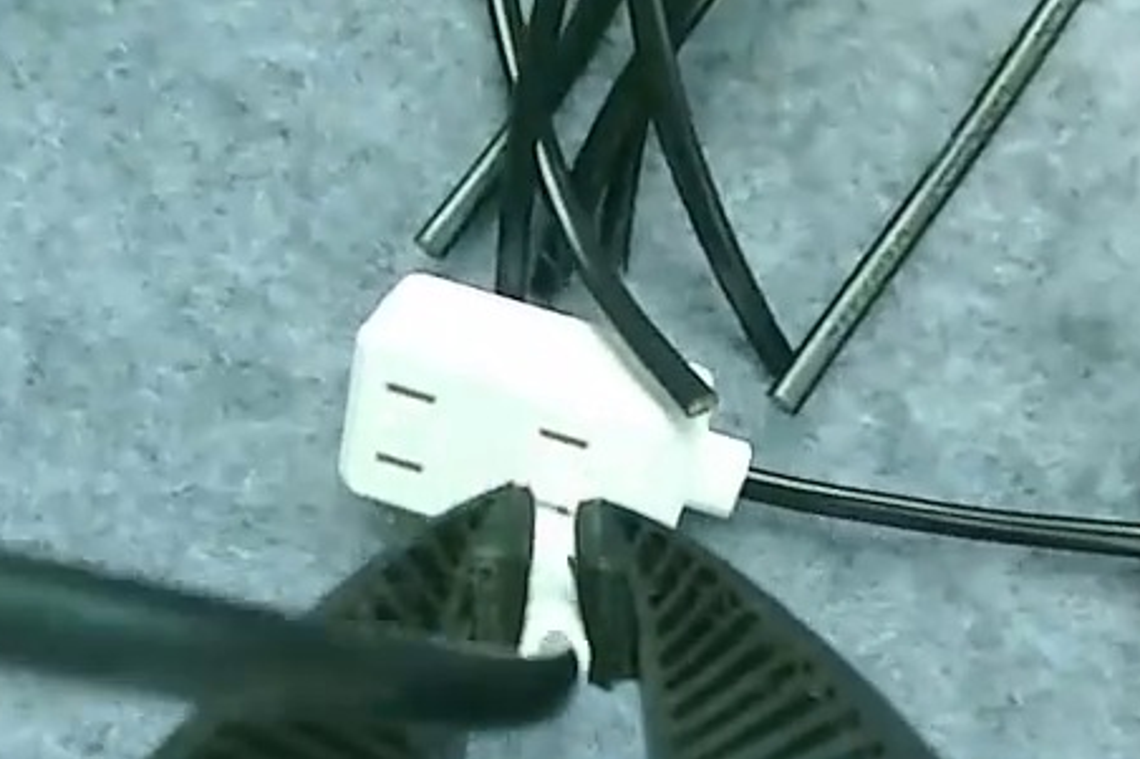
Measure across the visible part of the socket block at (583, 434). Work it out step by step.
True size ≈ 5.6 cm
Opposite edges: (349, 376), (745, 475)
Size in pixels = √((745 - 349)² + (475 - 376)²) = 408 px
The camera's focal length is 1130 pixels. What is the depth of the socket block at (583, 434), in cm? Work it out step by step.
Depth = focal length × true size / size in pixels = 1130 × 5.6 / 408 = 15.5 cm
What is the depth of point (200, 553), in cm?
18.2
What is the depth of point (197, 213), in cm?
18.0
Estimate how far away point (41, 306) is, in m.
0.18
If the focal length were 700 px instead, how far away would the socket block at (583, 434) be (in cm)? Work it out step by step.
Depth = focal length × true size / size in pixels = 700 × 5.6 / 408 = 9.6 cm
